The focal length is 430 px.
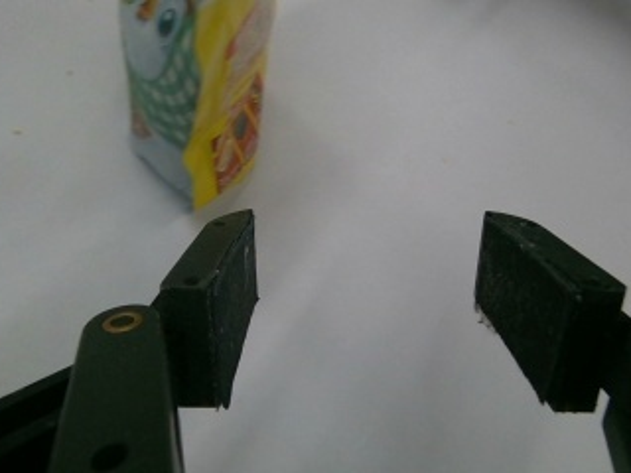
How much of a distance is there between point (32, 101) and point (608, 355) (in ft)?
0.76

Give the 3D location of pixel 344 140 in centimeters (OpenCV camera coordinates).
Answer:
(1.5, -5.0, 22.5)

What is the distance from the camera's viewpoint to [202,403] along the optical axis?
0.252 ft

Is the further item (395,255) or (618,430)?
(395,255)

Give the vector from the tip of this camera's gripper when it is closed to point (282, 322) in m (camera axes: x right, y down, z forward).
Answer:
(-0.026, 0.034, 0.068)

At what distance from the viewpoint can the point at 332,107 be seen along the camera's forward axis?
0.23 metres

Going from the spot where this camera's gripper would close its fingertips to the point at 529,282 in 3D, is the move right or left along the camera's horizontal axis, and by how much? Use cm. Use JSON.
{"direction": "right", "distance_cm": 3.0}

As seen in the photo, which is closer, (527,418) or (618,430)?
(618,430)

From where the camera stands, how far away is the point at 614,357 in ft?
0.24

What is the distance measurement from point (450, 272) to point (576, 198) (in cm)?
10.4

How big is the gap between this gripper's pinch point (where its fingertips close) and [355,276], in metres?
0.09

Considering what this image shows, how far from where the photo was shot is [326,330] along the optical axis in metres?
0.18

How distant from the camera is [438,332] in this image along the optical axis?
19.3cm

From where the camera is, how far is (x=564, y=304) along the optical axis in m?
0.07

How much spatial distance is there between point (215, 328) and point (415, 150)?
186mm

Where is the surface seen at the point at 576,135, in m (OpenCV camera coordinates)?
(0.168, -0.065, 0.269)

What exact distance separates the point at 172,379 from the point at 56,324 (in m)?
0.12

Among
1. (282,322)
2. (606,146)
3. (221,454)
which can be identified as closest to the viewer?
(221,454)

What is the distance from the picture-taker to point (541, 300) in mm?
80

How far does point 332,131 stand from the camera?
0.23 metres

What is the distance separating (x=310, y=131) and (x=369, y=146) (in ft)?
0.11

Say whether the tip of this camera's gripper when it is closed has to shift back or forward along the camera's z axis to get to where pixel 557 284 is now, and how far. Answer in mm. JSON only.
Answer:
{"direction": "back", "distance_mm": 36}

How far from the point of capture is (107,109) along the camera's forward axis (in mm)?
202

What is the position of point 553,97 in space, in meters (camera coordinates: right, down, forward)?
(0.158, -0.092, 0.278)

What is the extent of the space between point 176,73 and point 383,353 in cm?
13.3

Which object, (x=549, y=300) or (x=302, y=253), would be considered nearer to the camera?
(x=549, y=300)

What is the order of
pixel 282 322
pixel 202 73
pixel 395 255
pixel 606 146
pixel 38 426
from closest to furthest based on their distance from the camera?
pixel 38 426
pixel 202 73
pixel 282 322
pixel 395 255
pixel 606 146
